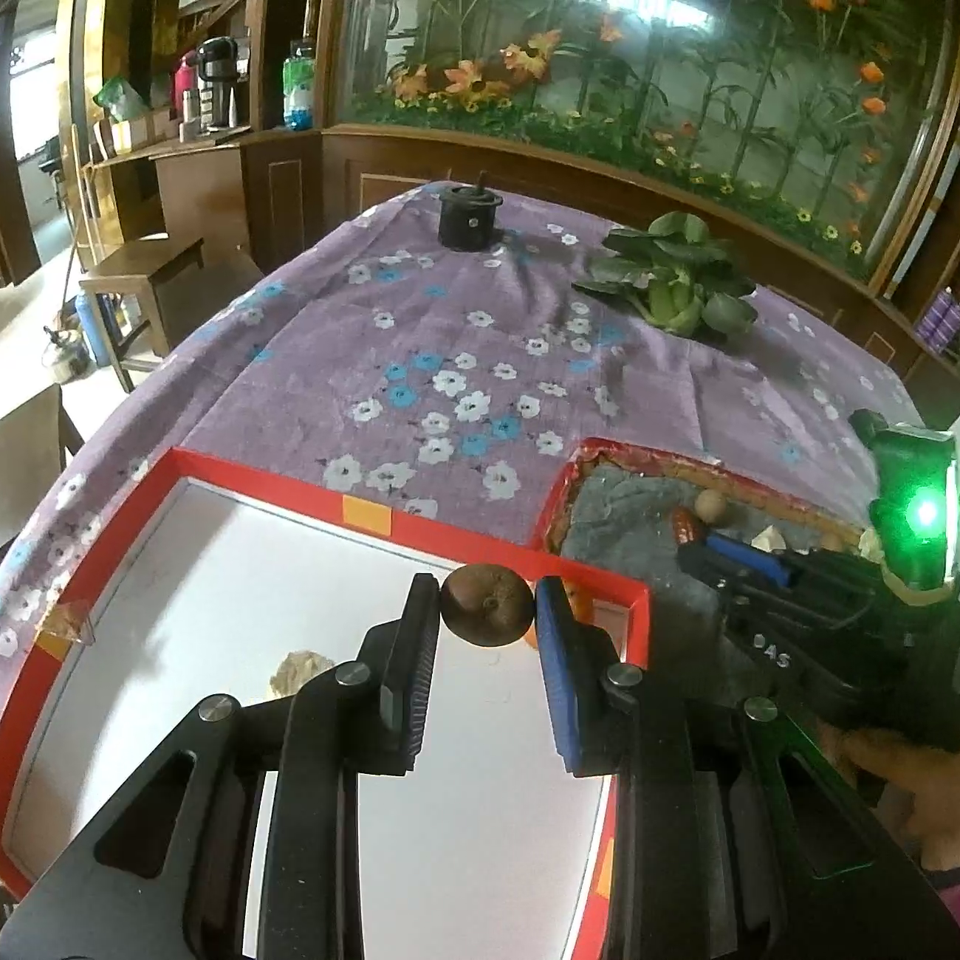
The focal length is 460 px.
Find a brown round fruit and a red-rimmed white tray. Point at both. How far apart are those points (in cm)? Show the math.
Brown round fruit: at (489, 615), depth ≈ 11.1 cm
Red-rimmed white tray: at (269, 484), depth ≈ 20.9 cm
Difference across the image ≈ 11.3 cm
Depth difference = 20.9 - 11.1 = 9.8 cm
Distance = sqrt(difference across the image^2 + depth difference^2) = sqrt(11.3^2 + 9.8^2) = 15.0 cm
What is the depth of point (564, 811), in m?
0.15
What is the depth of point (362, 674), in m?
0.08
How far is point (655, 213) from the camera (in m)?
1.03
